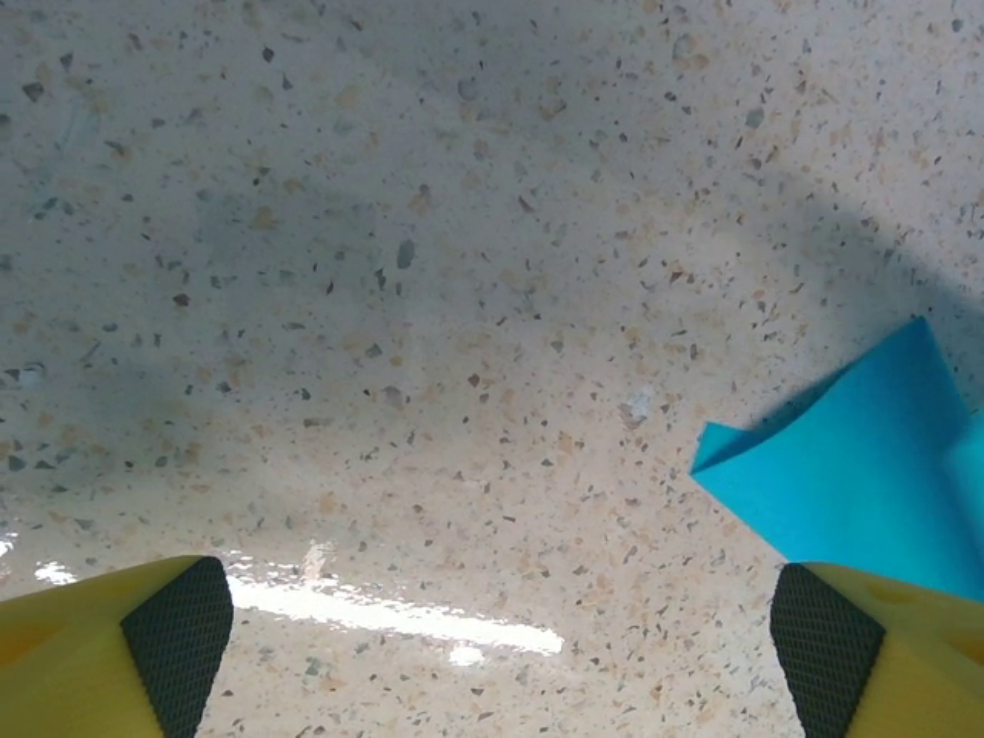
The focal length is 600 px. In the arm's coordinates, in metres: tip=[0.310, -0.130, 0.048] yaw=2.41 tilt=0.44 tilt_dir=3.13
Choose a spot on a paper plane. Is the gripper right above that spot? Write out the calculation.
Paper plane: pixel (861, 492)
Where the gripper would land: (440, 495)
Offset right in the picture ≈ 0.120 m
Offset up in the picture ≈ -0.014 m
Picture right, in the arm's axes = (cos(yaw), sin(yaw)) = (cos(2.41), sin(2.41)) = (-0.744, 0.668)
Picture up, in the arm's axes = (-sin(yaw), cos(yaw)) = (-0.668, -0.744)
Move = offset right * picture right + offset up * picture up = 0.120 * (-0.744, 0.668) + (-0.014) * (-0.668, -0.744) = (-0.080, 0.091) m
Goal = tip + move = (0.310, -0.130) + (-0.080, 0.091) = (0.230, -0.039) m
Length of the move = sqrt((-0.080)^2 + 0.091^2) = 0.121 m
Lined up (within 0.02 m)? 0.121 >= 0.02, so no
